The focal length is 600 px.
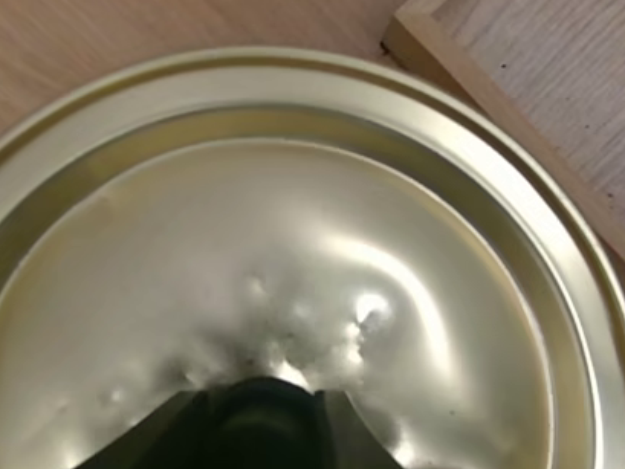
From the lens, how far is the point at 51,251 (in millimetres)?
139

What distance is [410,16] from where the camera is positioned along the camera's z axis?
18.1 cm

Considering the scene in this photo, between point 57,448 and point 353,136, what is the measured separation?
0.331 feet

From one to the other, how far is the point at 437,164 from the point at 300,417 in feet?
0.207

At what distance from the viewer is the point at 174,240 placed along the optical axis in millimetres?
140

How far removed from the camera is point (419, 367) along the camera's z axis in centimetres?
14.0

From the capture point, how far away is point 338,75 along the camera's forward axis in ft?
0.427

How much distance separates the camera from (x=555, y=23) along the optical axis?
19.7cm

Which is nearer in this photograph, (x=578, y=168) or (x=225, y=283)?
(x=225, y=283)

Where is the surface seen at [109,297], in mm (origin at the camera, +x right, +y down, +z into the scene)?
(-48, 15, 140)

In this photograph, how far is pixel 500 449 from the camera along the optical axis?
0.454 feet

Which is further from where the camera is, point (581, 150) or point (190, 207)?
point (581, 150)

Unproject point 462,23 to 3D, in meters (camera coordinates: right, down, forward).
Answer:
(0.049, -0.069, 0.196)

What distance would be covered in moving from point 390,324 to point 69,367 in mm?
77

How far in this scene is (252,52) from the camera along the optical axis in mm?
130

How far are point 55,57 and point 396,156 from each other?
0.132m

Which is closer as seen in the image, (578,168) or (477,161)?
(477,161)

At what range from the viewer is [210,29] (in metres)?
0.204

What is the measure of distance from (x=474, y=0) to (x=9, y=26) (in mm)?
155

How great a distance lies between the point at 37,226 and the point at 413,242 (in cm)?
8.6

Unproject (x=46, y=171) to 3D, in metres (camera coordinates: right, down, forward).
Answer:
(-0.058, -0.014, 0.132)
